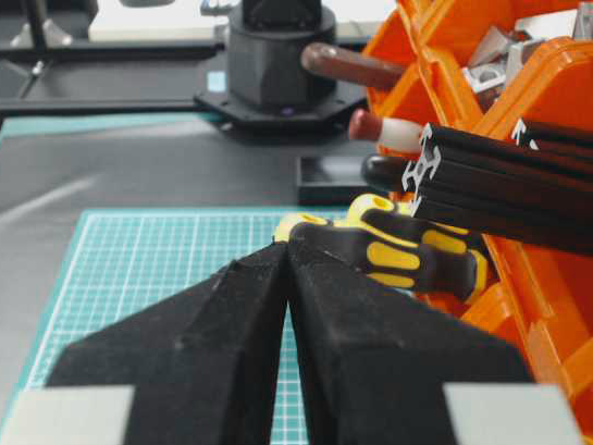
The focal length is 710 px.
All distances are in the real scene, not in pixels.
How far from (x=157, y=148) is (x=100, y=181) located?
2.54 inches

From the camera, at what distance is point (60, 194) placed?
0.597m

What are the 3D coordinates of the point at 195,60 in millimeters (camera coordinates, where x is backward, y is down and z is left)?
(-795, -182, 114)

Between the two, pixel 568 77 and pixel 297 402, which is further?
pixel 297 402

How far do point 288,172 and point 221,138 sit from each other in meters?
0.086

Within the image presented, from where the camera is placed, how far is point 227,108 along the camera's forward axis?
0.660 m

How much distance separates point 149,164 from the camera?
627 millimetres

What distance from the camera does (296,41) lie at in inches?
23.86

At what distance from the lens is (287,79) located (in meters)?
0.630

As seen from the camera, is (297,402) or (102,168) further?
(102,168)

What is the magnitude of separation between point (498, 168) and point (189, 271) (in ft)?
1.184

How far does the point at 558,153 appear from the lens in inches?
7.64

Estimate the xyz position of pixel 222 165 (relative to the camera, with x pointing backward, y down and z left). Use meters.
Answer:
(-0.621, -0.050, 0.065)

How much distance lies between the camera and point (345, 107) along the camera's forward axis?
655 mm

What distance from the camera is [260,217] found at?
1.836ft

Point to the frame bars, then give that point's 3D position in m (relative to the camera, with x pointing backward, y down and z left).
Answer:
(519, 188), at (-0.180, -0.008, -0.056)

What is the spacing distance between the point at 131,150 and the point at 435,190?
19.88 inches

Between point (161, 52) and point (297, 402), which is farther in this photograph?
point (161, 52)
